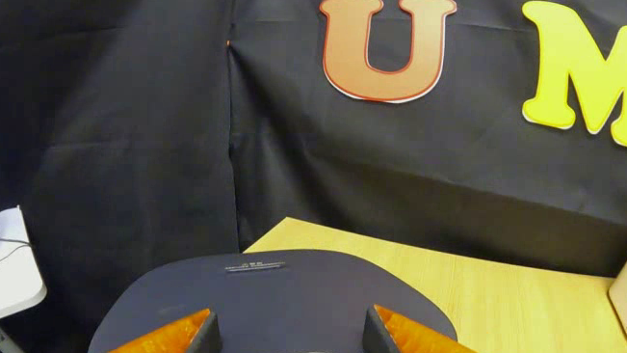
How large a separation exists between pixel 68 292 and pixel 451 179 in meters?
1.099

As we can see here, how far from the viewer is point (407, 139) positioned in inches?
22.96

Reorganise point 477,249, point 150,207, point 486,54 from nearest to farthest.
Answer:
point 486,54, point 477,249, point 150,207

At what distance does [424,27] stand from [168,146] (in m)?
0.687

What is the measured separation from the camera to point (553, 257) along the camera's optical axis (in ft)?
1.557

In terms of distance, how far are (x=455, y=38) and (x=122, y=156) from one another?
82.2 cm

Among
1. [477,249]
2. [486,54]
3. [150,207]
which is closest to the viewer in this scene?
[486,54]

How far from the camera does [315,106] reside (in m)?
0.665

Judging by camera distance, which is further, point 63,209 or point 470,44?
point 63,209

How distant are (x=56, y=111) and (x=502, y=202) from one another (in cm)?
102.5

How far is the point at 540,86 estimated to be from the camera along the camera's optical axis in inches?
16.21

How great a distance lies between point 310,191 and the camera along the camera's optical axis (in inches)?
28.97

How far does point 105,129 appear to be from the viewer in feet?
2.084

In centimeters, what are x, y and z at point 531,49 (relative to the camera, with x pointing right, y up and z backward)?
(39.3, 26.2, -40.2)

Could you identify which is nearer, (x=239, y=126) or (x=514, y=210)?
(x=514, y=210)

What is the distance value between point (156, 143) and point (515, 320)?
895 millimetres

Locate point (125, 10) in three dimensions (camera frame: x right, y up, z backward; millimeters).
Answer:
(-459, 482, -551)

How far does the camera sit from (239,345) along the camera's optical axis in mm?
135

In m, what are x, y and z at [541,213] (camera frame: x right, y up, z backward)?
(0.438, -0.074, -0.463)

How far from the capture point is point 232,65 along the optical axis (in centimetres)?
75.0

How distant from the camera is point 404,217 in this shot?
0.632m

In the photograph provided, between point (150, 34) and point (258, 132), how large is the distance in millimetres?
420

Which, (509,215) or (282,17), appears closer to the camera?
(509,215)
